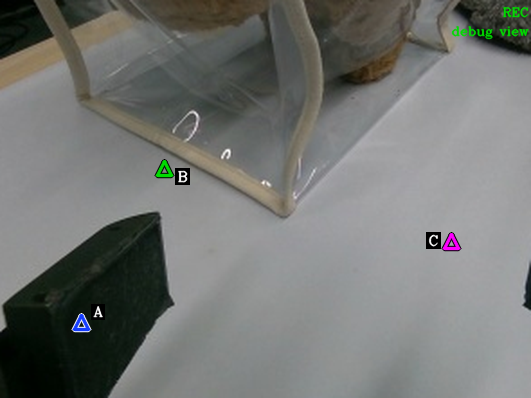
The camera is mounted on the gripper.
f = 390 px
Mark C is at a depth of 22 cm.
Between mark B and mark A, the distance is 22 cm.
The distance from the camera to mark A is 7 cm.
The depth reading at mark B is 28 cm.
